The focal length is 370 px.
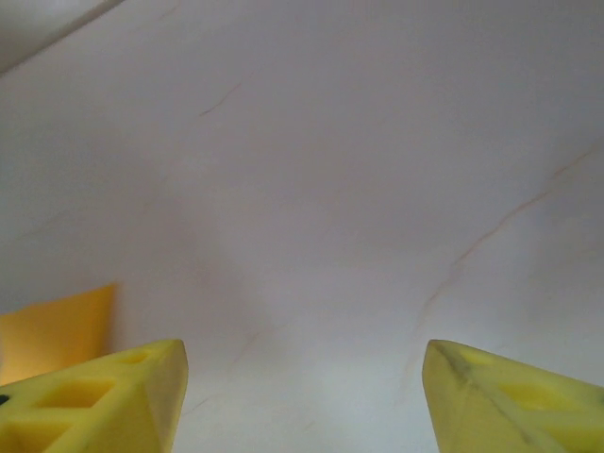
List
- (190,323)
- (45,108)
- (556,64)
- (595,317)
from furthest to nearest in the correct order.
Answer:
1. (45,108)
2. (190,323)
3. (556,64)
4. (595,317)

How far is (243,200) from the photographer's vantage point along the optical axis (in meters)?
0.293

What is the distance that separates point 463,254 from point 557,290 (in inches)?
1.92

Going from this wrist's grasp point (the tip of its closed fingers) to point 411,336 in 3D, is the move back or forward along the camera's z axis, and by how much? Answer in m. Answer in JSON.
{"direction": "forward", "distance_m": 0.120}

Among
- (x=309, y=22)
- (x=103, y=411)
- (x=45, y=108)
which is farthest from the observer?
(x=45, y=108)

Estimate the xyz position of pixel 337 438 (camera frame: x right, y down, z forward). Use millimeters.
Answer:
(22, 123, 214)

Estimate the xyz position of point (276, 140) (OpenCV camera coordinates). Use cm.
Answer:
(-1.9, -6.9, 29.8)

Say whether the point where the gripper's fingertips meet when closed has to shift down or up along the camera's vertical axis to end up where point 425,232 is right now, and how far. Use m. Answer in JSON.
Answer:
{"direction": "up", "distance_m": 0.030}

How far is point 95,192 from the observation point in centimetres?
37.3

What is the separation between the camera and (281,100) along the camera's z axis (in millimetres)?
308

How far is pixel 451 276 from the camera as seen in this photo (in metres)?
0.215

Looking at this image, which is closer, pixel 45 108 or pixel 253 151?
pixel 253 151

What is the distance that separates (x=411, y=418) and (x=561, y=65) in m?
0.229

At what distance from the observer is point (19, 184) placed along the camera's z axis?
17.27 inches

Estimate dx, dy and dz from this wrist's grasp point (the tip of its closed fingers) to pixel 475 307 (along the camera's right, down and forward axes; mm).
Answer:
(96, 11, 112)

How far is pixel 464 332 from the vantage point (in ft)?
0.669

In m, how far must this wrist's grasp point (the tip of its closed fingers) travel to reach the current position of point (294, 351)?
0.153

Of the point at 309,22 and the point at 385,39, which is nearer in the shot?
the point at 385,39

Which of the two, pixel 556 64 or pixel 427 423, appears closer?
pixel 427 423

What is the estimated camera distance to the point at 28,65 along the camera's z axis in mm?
523

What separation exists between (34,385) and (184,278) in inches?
9.05

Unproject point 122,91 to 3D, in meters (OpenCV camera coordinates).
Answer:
(-0.197, -0.150, 0.408)

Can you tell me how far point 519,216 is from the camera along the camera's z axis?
21.0 cm

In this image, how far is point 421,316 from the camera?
0.706 feet

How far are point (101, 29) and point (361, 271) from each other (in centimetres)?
46.6

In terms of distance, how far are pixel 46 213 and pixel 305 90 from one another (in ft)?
1.018

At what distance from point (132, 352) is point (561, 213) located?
8.65 inches
